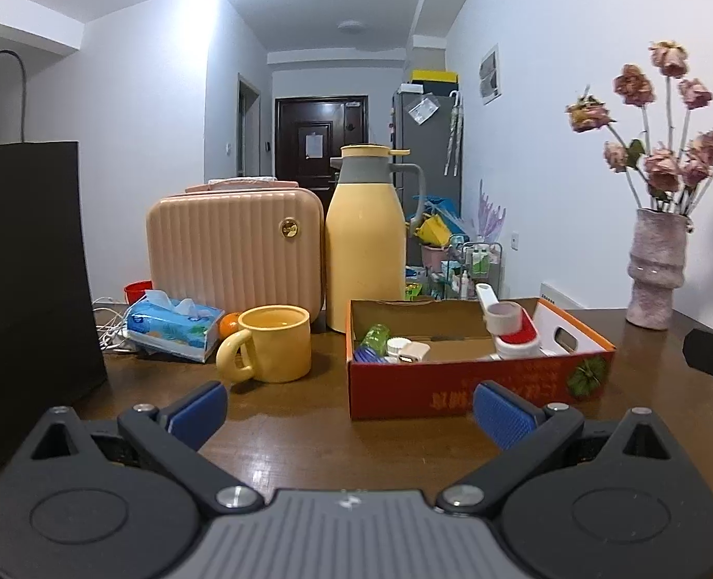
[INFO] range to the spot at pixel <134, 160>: 257 centimeters
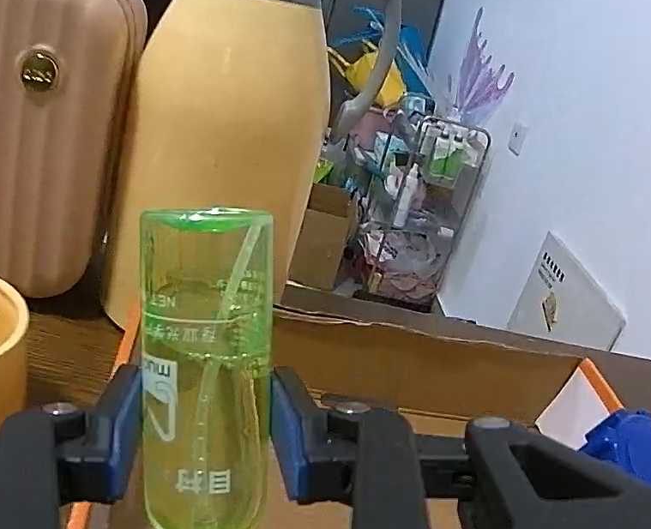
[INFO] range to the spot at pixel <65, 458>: 9 centimeters
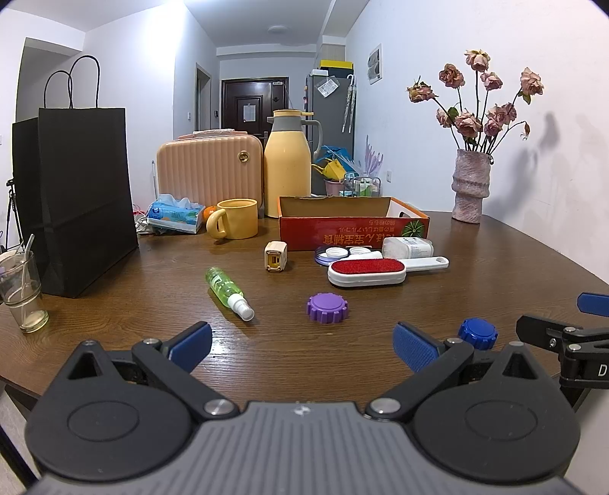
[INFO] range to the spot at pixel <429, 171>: 150 centimeters
